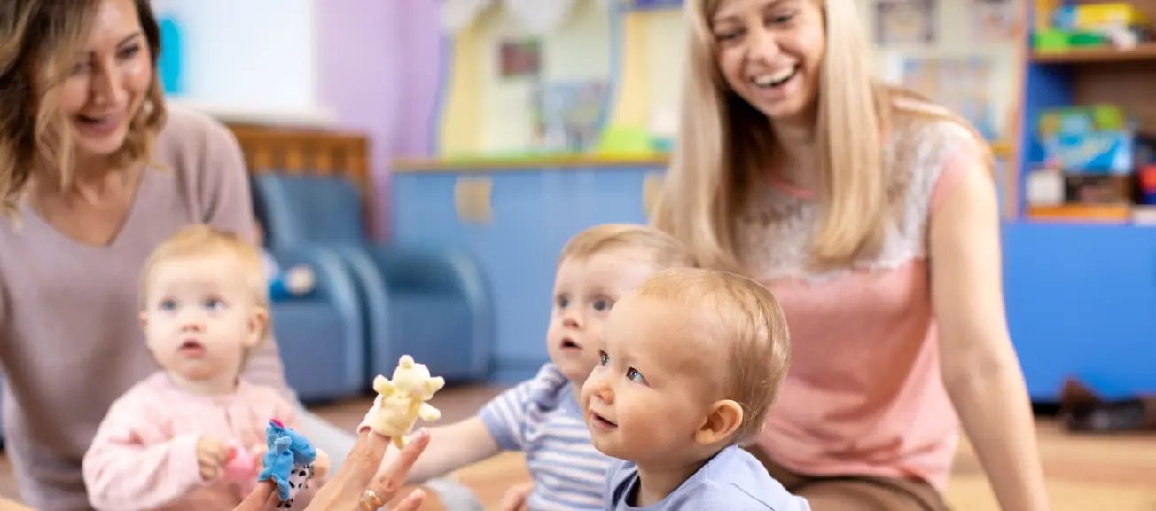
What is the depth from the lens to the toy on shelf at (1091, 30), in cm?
395.3
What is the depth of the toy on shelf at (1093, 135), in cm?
405.5
